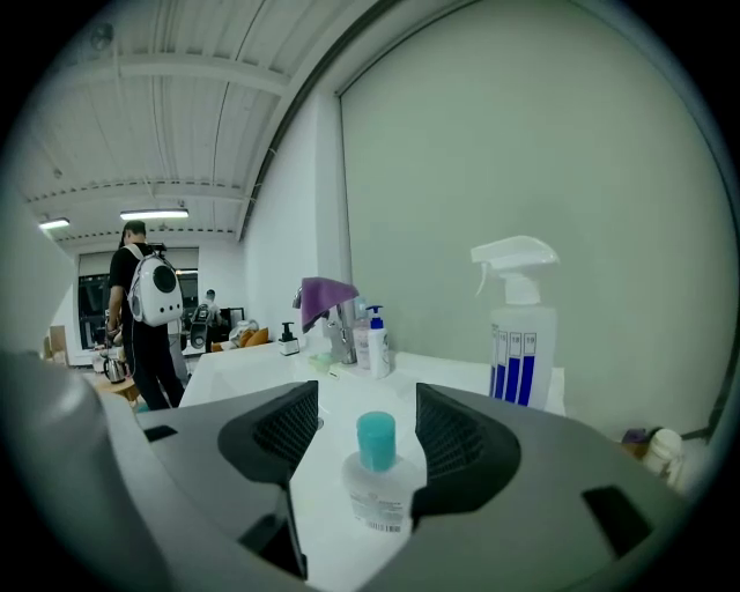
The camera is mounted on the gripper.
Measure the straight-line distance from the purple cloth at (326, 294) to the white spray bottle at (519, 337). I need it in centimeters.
43
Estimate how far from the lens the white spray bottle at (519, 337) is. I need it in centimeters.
11
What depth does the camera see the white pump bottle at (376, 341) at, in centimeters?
39
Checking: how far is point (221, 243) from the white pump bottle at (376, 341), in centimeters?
494
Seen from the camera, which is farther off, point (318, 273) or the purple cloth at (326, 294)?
point (318, 273)
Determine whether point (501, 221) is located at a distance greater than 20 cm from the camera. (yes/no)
Yes.
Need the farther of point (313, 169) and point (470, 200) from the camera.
point (313, 169)
